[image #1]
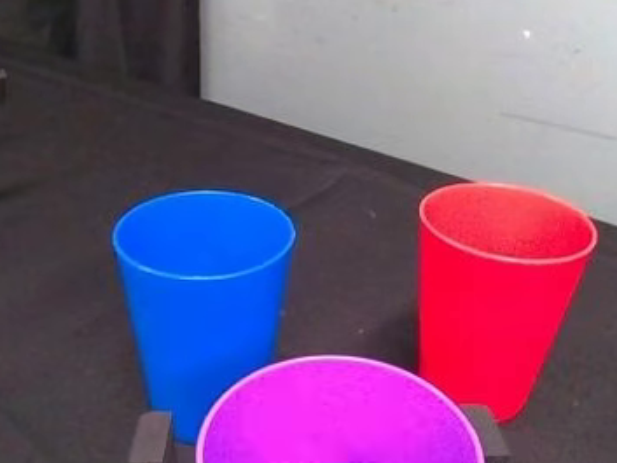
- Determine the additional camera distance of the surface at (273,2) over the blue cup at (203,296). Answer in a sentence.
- The difference in camera distance, the surface at (273,2) minus the blue cup at (203,296), is 66.7 centimetres.
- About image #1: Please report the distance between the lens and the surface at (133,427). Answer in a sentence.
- The camera is separated from the surface at (133,427) by 26.6 centimetres.
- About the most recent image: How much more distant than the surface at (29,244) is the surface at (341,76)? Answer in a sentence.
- How much farther the surface at (341,76) is than the surface at (29,244) from the camera: 48.1 centimetres.
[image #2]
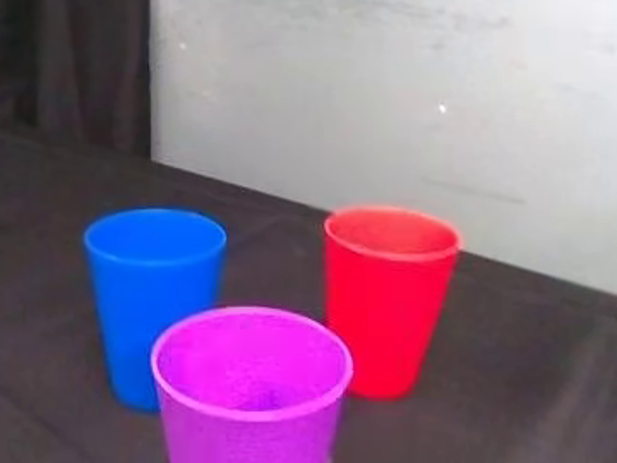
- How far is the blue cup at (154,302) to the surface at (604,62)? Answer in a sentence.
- The vector from the blue cup at (154,302) to the surface at (604,62) has a length of 59.7 centimetres.
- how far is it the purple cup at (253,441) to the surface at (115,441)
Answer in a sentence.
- In the real scene, the purple cup at (253,441) and the surface at (115,441) are separated by 12.6 centimetres, point to point.
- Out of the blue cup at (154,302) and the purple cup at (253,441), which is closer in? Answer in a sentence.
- In this photo, of the blue cup at (154,302) and the purple cup at (253,441), the one closer to the camera is the purple cup.
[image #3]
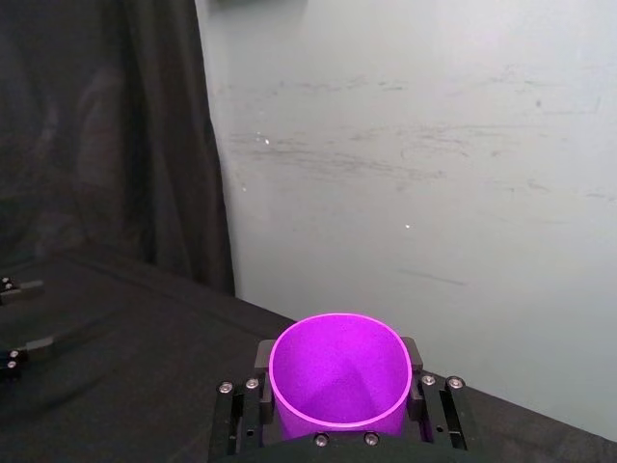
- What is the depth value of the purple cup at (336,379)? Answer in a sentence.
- Measured from the camera, the purple cup at (336,379) is 18.8 centimetres away.
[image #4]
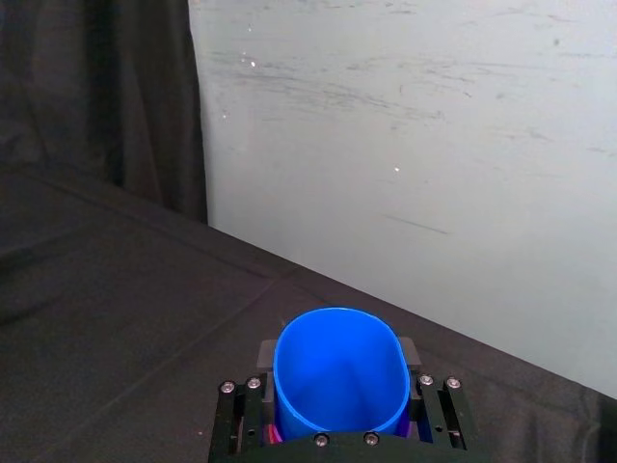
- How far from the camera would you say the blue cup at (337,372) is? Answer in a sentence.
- The estimated depth of the blue cup at (337,372) from the camera is 18.9 centimetres.
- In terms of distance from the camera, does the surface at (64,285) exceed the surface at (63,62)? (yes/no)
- no
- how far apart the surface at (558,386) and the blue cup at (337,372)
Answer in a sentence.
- The 3D distance between the surface at (558,386) and the blue cup at (337,372) comes to 22.7 centimetres.
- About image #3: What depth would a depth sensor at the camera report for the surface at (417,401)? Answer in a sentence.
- Along the camera's viewing axis, the surface at (417,401) is 15.1 centimetres out.
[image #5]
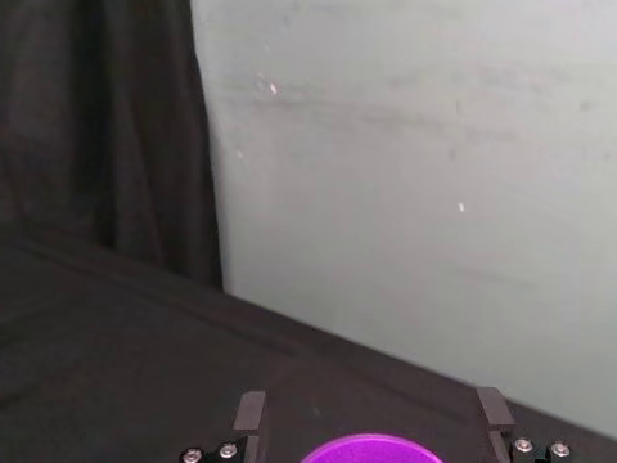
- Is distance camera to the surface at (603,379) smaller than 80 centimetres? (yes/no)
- yes
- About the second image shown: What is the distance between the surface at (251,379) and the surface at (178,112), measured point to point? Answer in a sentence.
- The 3D distance between the surface at (251,379) and the surface at (178,112) comes to 82.7 centimetres.
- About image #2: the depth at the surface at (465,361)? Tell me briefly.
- The depth of the surface at (465,361) is 38.3 centimetres.
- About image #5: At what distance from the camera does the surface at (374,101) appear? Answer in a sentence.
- Seen from the camera, the surface at (374,101) lies at a depth of 68.7 centimetres.
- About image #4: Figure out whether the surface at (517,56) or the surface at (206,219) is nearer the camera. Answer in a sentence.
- Of the surface at (206,219) and the surface at (517,56), the one in front from the camera's view is the surface at (517,56).
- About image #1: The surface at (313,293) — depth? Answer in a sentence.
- The image puts the surface at (313,293) at a depth of 35.7 centimetres.
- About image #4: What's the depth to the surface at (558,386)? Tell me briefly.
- The surface at (558,386) sits 30.5 centimetres from the camera.
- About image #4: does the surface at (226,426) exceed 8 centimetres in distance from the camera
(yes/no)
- yes
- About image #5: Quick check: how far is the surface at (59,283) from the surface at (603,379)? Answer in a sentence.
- distance from the surface at (59,283) to the surface at (603,379) is roughly 64.9 centimetres
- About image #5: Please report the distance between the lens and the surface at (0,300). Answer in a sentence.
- Relative to the camera, the surface at (0,300) sits at a depth of 54.0 centimetres.
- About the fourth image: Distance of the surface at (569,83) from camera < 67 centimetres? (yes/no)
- yes
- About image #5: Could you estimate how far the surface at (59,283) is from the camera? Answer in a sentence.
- The image puts the surface at (59,283) at a depth of 57.6 centimetres.
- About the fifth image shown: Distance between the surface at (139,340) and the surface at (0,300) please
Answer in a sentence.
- The 3D distance between the surface at (139,340) and the surface at (0,300) comes to 19.0 centimetres.
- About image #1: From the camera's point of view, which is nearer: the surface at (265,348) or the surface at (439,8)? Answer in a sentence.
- Of the surface at (265,348) and the surface at (439,8), nearest the camera position is the surface at (265,348).
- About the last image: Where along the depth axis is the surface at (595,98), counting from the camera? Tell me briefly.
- The surface at (595,98) sits 52.1 centimetres from the camera.
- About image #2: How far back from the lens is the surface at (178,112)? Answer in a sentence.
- The image puts the surface at (178,112) at a depth of 102.3 centimetres.
